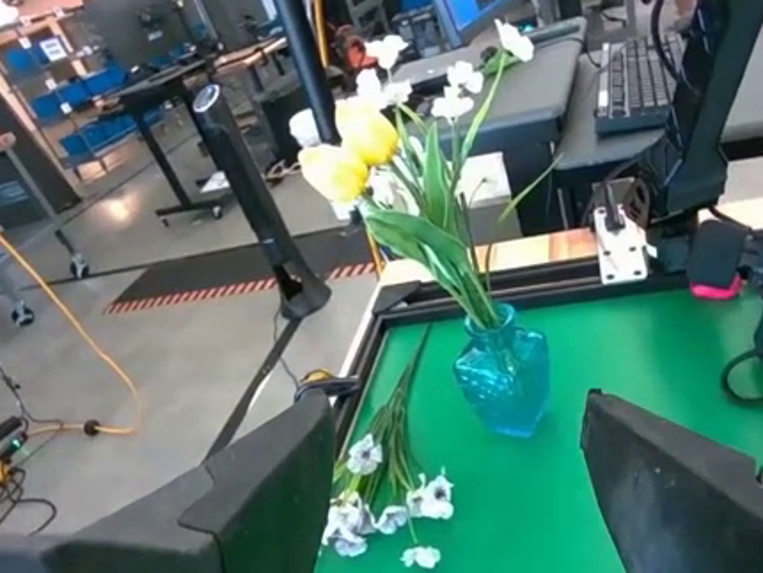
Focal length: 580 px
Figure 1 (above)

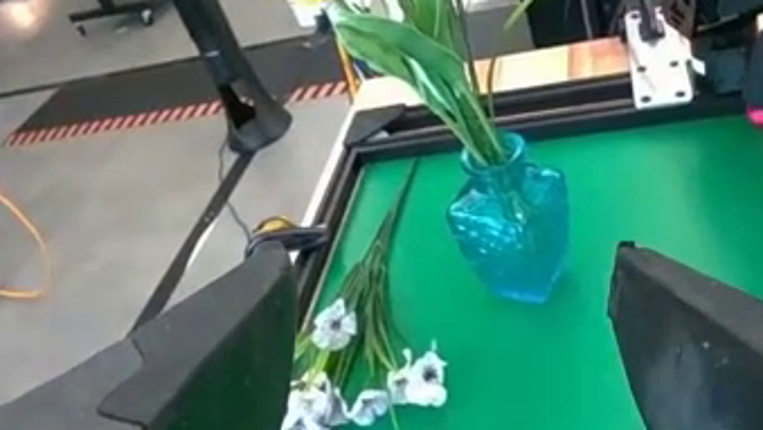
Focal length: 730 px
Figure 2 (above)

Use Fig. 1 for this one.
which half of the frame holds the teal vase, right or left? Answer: right
